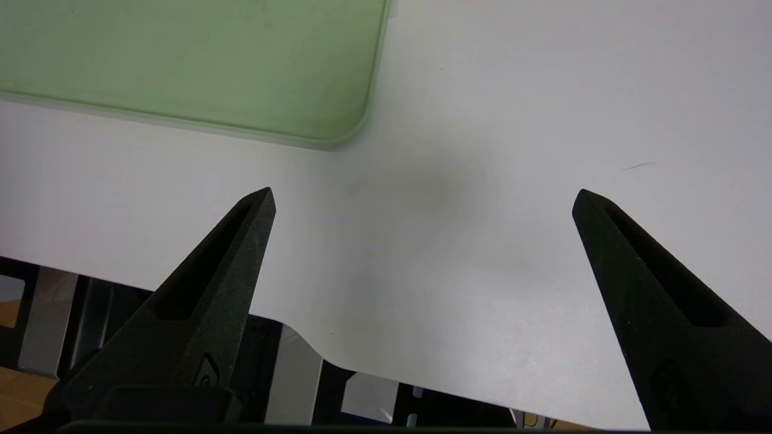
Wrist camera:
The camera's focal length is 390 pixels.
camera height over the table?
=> 11.7 inches
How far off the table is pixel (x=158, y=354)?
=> 9.4 inches
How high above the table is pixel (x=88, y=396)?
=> 9.7 inches
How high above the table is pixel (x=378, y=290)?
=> 0.0 inches
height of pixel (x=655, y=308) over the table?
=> 8.3 inches
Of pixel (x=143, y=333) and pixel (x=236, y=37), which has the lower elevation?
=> Pixel (x=236, y=37)
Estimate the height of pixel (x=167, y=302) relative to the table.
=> 8.9 inches
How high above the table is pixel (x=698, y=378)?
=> 8.7 inches
